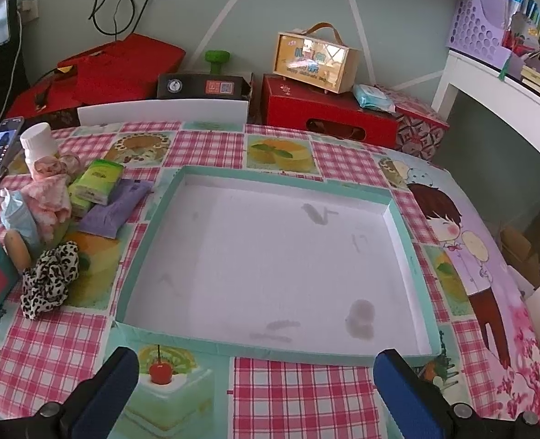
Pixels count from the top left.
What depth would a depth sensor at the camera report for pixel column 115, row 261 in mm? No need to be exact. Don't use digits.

two hundred sixty-six millimetres

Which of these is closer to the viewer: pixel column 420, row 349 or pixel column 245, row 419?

pixel column 245, row 419

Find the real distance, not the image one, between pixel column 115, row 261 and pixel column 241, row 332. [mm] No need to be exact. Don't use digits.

one hundred fifty-six millimetres

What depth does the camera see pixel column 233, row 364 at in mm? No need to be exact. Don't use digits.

two hundred seven millimetres

